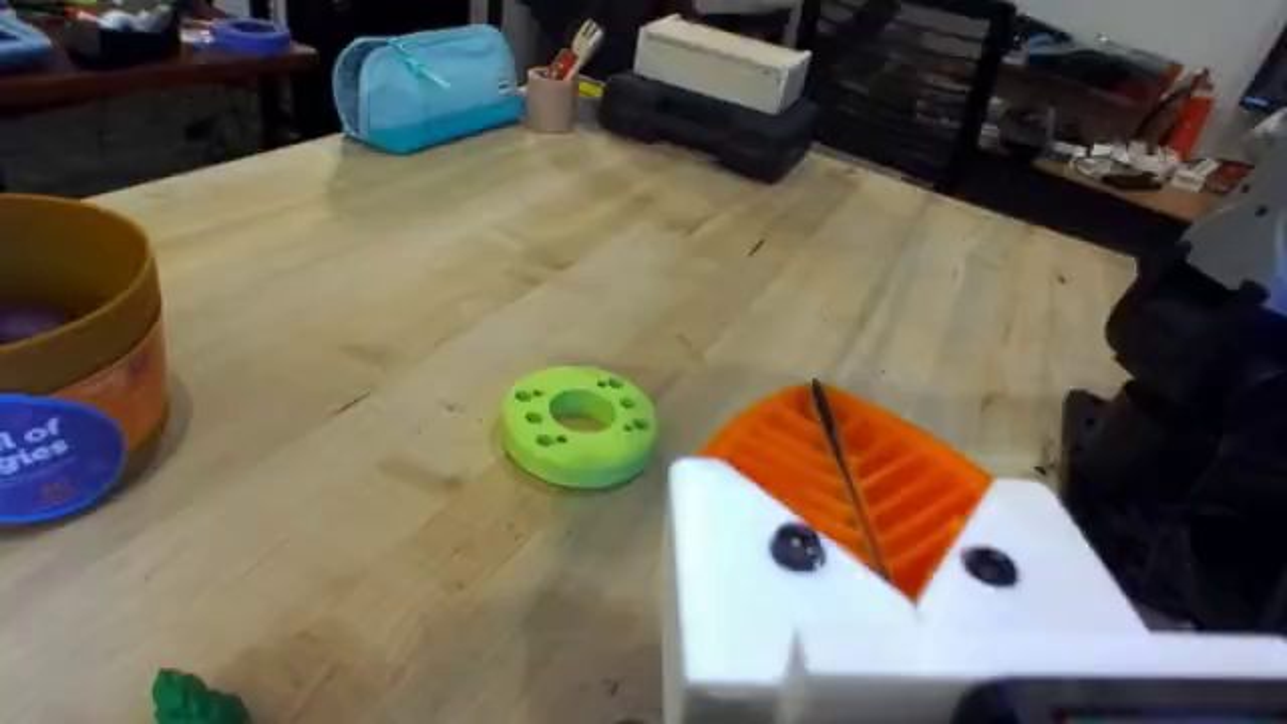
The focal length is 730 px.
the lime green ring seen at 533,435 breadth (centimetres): 8.7
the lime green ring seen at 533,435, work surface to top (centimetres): 2.1
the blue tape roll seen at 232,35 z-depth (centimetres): 125.1
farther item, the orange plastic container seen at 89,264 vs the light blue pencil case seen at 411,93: light blue pencil case
